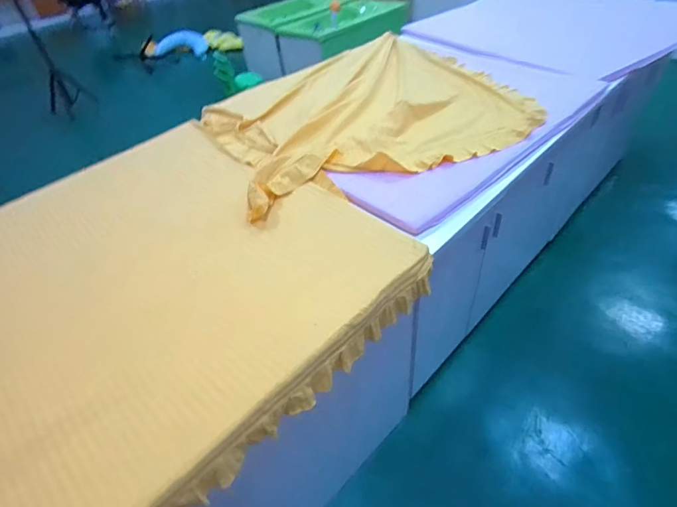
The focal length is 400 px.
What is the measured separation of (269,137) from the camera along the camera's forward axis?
1468 millimetres

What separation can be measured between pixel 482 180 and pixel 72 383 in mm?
1145

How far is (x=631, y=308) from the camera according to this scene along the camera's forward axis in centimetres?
195.5

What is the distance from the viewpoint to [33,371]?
88.0 centimetres

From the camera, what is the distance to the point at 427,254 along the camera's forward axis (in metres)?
1.018

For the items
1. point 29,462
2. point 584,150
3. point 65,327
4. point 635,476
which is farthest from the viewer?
point 584,150

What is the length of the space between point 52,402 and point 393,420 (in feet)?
3.834

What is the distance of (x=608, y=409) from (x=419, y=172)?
4.216 feet

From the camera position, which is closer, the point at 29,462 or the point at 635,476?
the point at 29,462

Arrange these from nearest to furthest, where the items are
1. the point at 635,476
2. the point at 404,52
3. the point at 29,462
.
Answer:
the point at 29,462 → the point at 635,476 → the point at 404,52

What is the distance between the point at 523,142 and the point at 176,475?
1.288m

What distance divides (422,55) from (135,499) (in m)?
1.983

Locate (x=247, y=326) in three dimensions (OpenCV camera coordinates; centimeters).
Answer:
(-20.4, 16.5, 90.8)

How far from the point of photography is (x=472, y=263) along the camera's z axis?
1.446 metres

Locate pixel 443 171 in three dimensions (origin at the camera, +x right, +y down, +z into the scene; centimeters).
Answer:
(32.1, -25.1, 123.6)

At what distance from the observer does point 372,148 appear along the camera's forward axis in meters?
1.392

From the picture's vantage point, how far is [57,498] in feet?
2.258

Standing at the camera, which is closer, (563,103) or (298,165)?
(298,165)

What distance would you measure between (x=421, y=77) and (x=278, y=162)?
2.844 feet

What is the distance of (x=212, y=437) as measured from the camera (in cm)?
73.4

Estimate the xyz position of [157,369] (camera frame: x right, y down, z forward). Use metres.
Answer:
(-0.383, 0.245, 0.854)

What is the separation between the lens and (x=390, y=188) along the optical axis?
121.5cm

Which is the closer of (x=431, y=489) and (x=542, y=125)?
(x=542, y=125)
